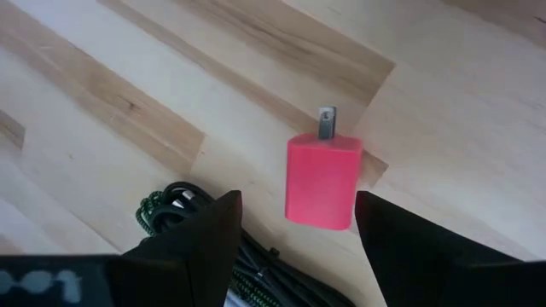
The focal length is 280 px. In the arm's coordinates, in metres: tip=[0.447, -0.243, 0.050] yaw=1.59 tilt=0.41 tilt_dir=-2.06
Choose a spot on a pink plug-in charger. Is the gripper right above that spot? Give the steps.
Pink plug-in charger: pixel (322, 165)
Spot straight below the gripper: (312, 190)
Offset right in the picture ≈ 0.005 m
Offset up in the picture ≈ 0.012 m
Picture right, in the arm's axes = (cos(yaw), sin(yaw)) = (cos(1.59), sin(1.59)) = (-0.019, 1.000)
Picture up, in the arm's axes = (-sin(yaw), cos(yaw)) = (-1.000, -0.019)
Move = offset right × picture right + offset up × picture up = 0.005 × (-0.019, 1.000) + 0.012 × (-1.000, -0.019) = (-0.012, 0.005) m
Goal = tip + move = (0.447, -0.243) + (-0.012, 0.005) = (0.435, -0.238) m
Distance to move = √((-0.012)² + 0.005²) = 0.013 m
Lined up (within 0.02 m)? 0.013 < 0.02, so yes
